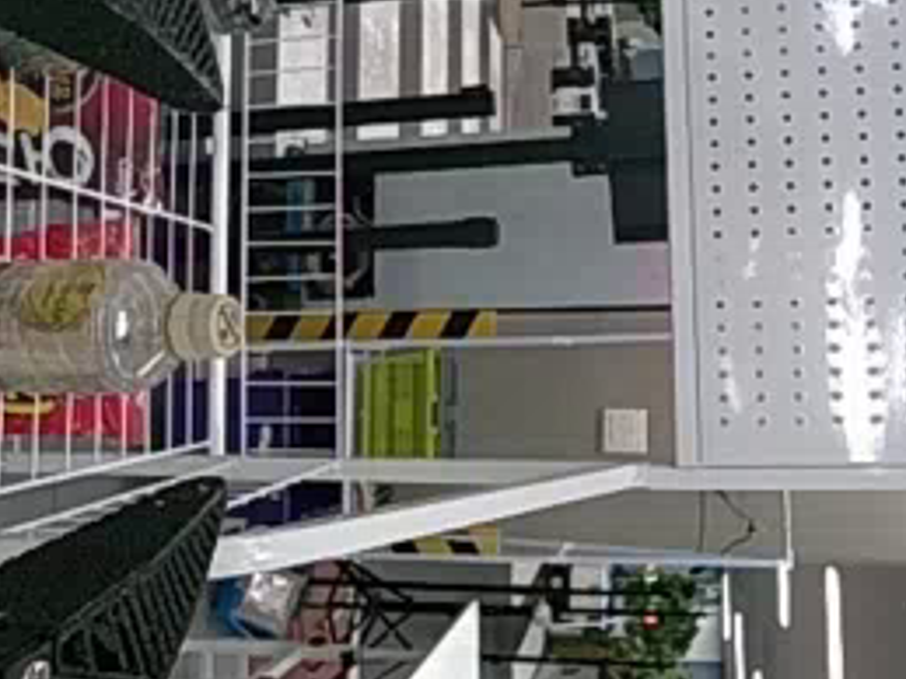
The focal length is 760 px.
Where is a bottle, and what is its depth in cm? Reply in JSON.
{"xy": [85, 327], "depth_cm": 32.9}
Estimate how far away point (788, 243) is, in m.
0.518
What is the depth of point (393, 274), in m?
2.297
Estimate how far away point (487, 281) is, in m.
2.254
